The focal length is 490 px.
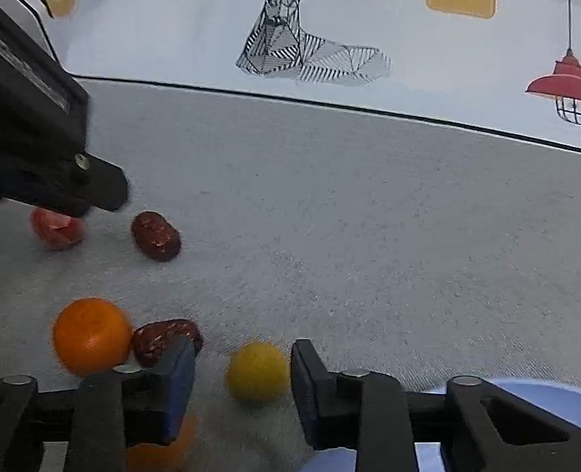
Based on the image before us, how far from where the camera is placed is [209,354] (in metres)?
0.230

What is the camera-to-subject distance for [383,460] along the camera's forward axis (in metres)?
0.068

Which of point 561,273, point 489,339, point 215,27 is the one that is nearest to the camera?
point 489,339

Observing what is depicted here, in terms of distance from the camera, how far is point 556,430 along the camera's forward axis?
72 mm

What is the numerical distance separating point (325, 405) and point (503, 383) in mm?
118

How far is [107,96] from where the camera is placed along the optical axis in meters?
0.376

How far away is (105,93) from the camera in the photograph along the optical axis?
14.88 inches

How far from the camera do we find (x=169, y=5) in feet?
1.455

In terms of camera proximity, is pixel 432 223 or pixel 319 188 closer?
pixel 432 223

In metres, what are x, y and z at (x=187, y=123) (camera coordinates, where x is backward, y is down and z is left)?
(-0.351, -0.081, 0.073)

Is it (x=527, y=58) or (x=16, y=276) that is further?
(x=527, y=58)

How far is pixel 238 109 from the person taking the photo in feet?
1.176

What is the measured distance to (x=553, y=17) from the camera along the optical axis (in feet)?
1.170

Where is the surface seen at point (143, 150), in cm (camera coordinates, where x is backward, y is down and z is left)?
(-33.1, -5.8, 10.0)

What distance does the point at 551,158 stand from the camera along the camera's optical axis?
312mm

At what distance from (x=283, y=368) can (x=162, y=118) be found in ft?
0.729

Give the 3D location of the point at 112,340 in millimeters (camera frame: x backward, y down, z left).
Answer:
(-212, 47, 78)

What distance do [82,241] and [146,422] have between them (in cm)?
20.9

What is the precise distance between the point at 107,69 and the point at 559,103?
0.375 m

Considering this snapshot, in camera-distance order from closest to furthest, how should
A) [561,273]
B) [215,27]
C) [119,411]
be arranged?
[119,411] → [561,273] → [215,27]

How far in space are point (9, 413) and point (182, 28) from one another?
421 mm

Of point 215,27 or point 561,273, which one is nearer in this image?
point 561,273

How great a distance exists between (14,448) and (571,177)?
0.336m
